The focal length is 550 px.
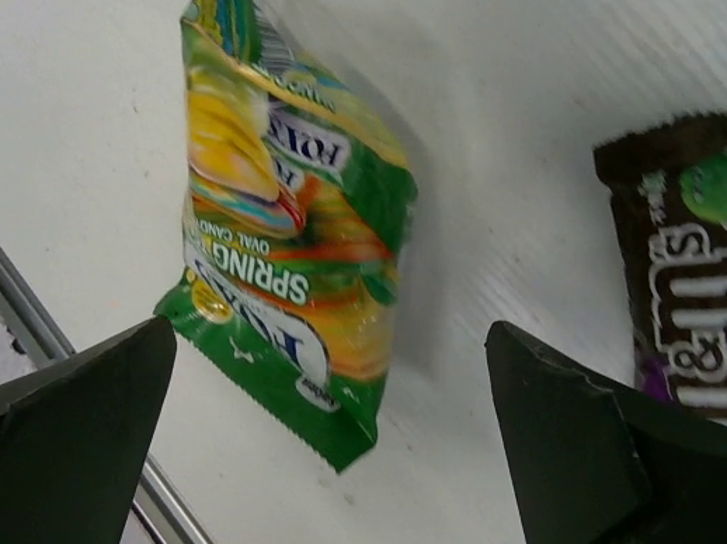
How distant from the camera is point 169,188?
0.887 ft

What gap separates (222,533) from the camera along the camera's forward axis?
31.5cm

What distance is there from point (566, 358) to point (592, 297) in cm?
8.7

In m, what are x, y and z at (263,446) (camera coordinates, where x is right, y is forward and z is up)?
(-0.052, 0.283, -0.090)

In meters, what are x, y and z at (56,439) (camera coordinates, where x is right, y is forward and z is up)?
(-0.051, 0.090, -0.028)

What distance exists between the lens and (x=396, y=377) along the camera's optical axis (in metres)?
0.237

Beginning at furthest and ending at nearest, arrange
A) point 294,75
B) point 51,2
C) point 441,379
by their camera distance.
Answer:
1. point 51,2
2. point 441,379
3. point 294,75

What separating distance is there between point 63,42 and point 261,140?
0.188m

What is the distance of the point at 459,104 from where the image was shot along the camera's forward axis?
7.81 inches

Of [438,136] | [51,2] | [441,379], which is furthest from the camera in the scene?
[51,2]

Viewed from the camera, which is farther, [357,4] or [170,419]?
[170,419]

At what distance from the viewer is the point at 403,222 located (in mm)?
182

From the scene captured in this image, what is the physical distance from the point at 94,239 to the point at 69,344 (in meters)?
0.081

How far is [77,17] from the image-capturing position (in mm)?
271

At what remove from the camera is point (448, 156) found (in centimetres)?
20.5

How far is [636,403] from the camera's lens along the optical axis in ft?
0.297

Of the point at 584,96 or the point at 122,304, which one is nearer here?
the point at 584,96

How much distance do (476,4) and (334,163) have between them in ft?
0.266

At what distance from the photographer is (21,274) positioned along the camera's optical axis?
0.345 meters

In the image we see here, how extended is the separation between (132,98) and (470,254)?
0.600ft

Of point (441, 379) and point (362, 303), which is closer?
point (362, 303)

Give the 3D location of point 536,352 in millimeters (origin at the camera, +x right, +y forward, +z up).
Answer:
(37, 118, -17)

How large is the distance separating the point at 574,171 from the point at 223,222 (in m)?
0.124
